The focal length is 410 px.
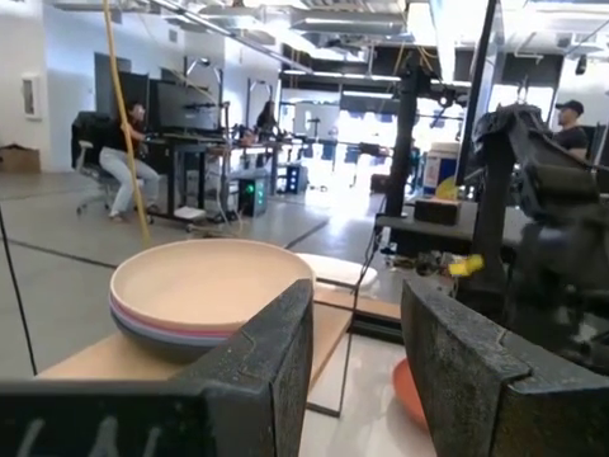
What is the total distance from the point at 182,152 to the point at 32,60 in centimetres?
288.1

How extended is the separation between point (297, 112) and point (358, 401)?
483.0cm

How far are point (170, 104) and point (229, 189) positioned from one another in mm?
1039

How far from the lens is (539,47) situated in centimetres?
489.2

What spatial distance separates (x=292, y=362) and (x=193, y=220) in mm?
4104

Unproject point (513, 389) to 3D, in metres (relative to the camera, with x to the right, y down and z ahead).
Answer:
(0.028, 0.022, 0.054)

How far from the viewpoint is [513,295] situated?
45.6cm

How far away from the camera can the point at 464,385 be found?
0.07 meters

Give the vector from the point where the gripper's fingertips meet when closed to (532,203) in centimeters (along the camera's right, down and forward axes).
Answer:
(23.5, -4.7, 33.0)

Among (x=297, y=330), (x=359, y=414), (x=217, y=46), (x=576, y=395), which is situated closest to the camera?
(x=576, y=395)

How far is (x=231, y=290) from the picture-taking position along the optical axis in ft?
1.49

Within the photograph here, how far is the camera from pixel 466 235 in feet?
3.25

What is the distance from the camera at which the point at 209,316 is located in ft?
1.37

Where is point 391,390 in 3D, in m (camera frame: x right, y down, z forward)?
(0.128, 0.238, 0.594)

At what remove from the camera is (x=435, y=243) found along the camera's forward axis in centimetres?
102.9

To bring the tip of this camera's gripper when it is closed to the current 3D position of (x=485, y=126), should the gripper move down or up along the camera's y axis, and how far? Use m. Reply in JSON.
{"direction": "up", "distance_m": 0.187}

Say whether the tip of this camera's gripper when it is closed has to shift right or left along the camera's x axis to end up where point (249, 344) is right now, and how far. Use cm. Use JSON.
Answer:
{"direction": "left", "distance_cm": 2.5}

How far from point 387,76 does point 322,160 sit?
1.31 m

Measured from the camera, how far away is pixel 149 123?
13.621 feet

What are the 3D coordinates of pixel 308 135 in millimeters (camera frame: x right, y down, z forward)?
(60, -1155, 5115)

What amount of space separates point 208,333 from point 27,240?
377.7 cm

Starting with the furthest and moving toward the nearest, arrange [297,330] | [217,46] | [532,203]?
[217,46] → [532,203] → [297,330]

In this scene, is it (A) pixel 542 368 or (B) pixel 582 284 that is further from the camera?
(B) pixel 582 284

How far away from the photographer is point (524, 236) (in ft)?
1.52

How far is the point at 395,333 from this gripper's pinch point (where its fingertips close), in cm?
67.3

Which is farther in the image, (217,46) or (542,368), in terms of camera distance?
(217,46)
